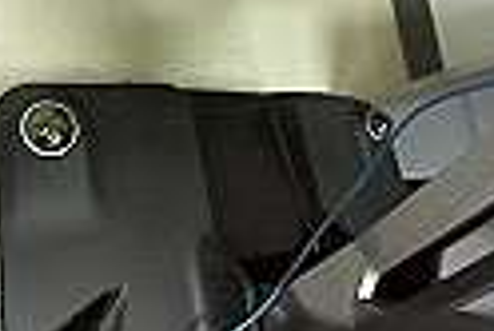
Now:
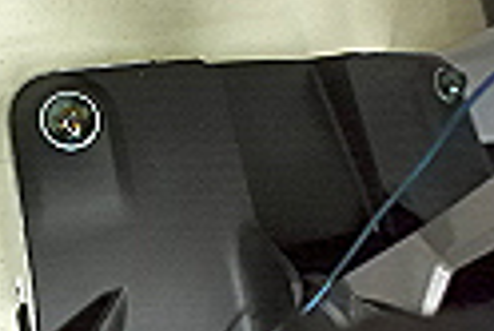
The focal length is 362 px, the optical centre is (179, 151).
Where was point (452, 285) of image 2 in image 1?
[379, 284]
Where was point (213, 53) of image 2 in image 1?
[177, 80]
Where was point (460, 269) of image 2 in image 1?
[385, 272]
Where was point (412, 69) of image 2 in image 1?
[349, 110]
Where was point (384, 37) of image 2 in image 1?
[326, 80]
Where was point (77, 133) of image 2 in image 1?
[56, 141]
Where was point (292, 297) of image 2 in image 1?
[245, 304]
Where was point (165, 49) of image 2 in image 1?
[132, 72]
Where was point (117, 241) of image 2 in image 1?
[86, 246]
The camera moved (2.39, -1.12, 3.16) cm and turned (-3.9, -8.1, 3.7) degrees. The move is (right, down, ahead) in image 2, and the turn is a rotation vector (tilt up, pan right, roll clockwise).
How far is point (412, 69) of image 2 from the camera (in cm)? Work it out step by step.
In image 1: (349, 110)
Lens distortion: small
Without the rotation = (349, 110) rotated by (3.9, 8.1, -3.7) degrees = (415, 67)
Disparity in x = 415 − 412 = 3 px, too small to triangulate
Depth by eye ≈ 53.0 cm
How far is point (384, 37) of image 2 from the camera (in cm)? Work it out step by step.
In image 1: (326, 80)
Lens distortion: small
Without the rotation = (326, 80) rotated by (3.9, 8.1, -3.7) degrees = (387, 36)
Disparity in x = 387 − 384 = 3 px, too small to triangulate
Depth by eye ≈ 92.4 cm
